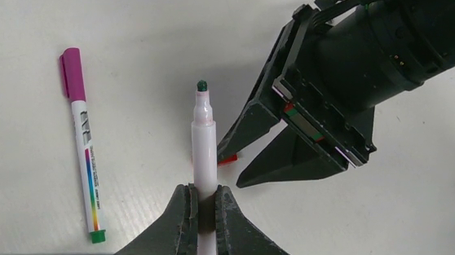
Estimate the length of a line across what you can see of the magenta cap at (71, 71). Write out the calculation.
True size ≈ 3.9 cm
Edges: (68, 48), (76, 100)
Size in the image = √((76 − 68)² + (100 − 48)²) = 53 px
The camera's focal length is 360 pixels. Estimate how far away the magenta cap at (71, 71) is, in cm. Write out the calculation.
Distance from the camera = focal length × true size / size in the image = 360 × 3.9 / 53 = 26.5 cm
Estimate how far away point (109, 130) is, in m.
0.26
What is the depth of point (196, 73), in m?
0.31
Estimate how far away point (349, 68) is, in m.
0.20
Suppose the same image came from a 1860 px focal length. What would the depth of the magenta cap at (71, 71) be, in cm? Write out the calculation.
Distance from the camera = focal length × true size / size in the image = 1860 × 3.9 / 53 = 136.9 cm
